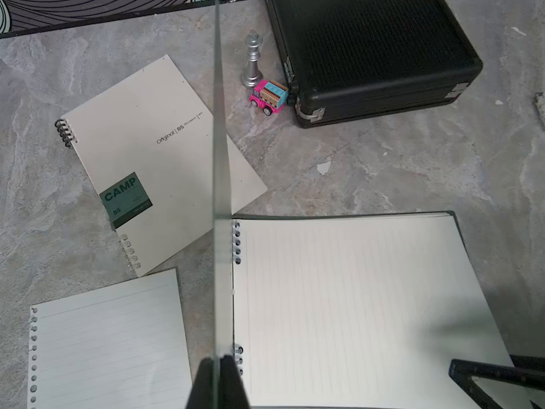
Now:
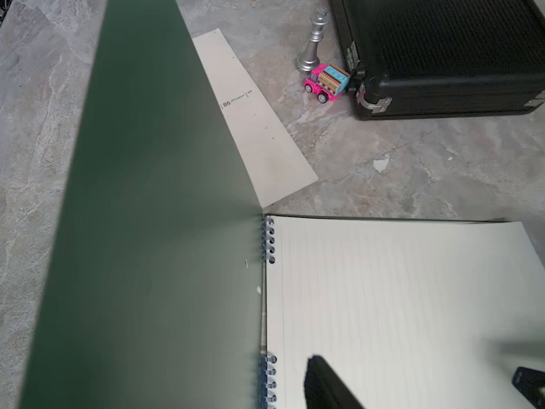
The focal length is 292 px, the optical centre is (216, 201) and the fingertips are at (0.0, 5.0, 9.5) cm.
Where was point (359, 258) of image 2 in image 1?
[308, 256]
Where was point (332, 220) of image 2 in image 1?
[283, 224]
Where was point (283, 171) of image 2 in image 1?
[235, 186]
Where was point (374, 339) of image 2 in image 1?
[326, 326]
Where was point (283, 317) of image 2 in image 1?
[248, 313]
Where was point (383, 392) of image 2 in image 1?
[335, 372]
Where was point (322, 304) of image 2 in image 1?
[280, 299]
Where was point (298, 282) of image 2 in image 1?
[258, 282]
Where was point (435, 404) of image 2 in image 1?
[379, 379]
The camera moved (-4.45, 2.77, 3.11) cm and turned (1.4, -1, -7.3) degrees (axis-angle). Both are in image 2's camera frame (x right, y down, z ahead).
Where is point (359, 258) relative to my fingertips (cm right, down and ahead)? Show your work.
In image 1: (308, 256)
Lens distortion: small
Corrected for the turn = (308, 256) rotated by (-1.4, 1, 7.3) degrees = (306, 275)
Shift in x = 306 - 359 = -53 px
Pixels from centre = 306 - 216 = 90 px
Depth = (focal length * move right - pixels from centre * move ahead) / shift = (292 * (-4.45) - 90 * 3.11) / (-53) = (-1299.4 - 279.9) / (-53) = -1579.3 / (-53) = 29.8 cm
Right of the camera: about 14.5 cm
Down from the camera: about 5.5 cm
Offset = (right, down, depth) - fingertips = (14.5, 5.5, 29.8) - (0.0, 5.0, 9.5) = (14.5, 0.5, 20.3) cm
Between the fingers? no
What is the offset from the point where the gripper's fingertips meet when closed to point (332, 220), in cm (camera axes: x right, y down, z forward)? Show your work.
In image 1: (283, 224)
Lens distortion: small
Corrected for the turn = (283, 224) rotated by (-1.4, 1, 7.3) degrees = (285, 240)
Shift in x = 285 - 332 = -47 px
Pixels from centre = 285 - 216 = 69 px
Depth = (focal length * move right - pixels from centre * move ahead) / shift = (292 * (-4.45) - 69 * 3.11) / (-47) = (-1299.4 - 214.59) / (-47) = -1513.99 / (-47) = 32.2 cm
Right of the camera = (x - centre x) * depth / focal length = (332 - 216) * 32.2 / 292 = 12.8 cm
Down from the camera = (y - centre y) * depth / focal length = (220 - 201) * 32.2 / 292 = 2.1 cm
Offset = (right, down, depth) - fingertips = (12.8, 2.1, 32.2) - (0.0, 5.0, 9.5) = (12.8, -2.9, 22.7) cm
Between the fingers? no
